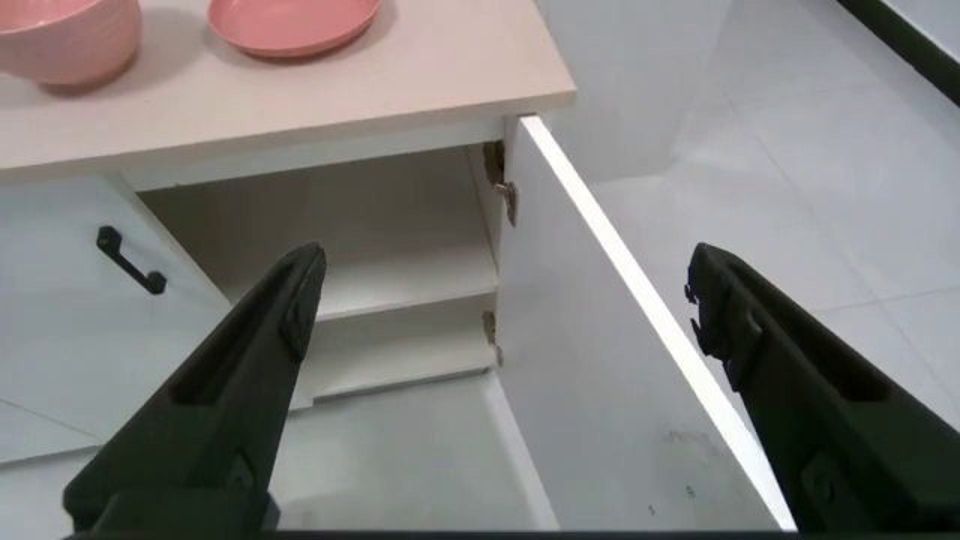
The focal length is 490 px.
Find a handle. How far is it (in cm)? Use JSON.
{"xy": [108, 237], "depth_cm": 46.3}
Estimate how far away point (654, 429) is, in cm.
35.8
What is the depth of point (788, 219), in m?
1.334
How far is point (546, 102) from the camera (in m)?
0.409
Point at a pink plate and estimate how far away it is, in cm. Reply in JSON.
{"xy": [278, 29], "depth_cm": 48.1}
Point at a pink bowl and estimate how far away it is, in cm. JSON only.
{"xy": [68, 38], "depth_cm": 37.7}
